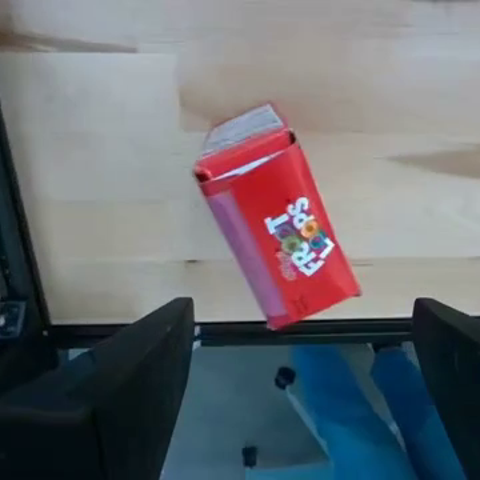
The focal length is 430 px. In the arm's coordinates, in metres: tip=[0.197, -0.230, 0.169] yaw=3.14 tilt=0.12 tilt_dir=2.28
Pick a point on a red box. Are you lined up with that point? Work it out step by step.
Red box: at (254, 174)
Spot straight below the gripper: (286, 233)
Gap right in the image ≈ -0.011 m
Gap up in the image ≈ 0.022 m
Image right, in the arm's axes = (cos(yaw), sin(yaw)) = (cos(3.14), sin(3.14)) = (-1.000, 0.002)
Image up, in the arm's axes = (-sin(yaw), cos(yaw)) = (-0.002, -1.000)
Move = gap right × image right + gap up × image up = -0.011 × (-1.000, 0.002) + 0.022 × (-0.002, -1.000) = (0.011, -0.022) m
Target = tip + move = (0.197, -0.230) + (0.011, -0.022) = (0.208, -0.252) m
Length of the move = √(0.011² + (-0.022)²) = 0.025 m
Lined up (within 0.02 m)? 0.025 ≥ 0.02, so no
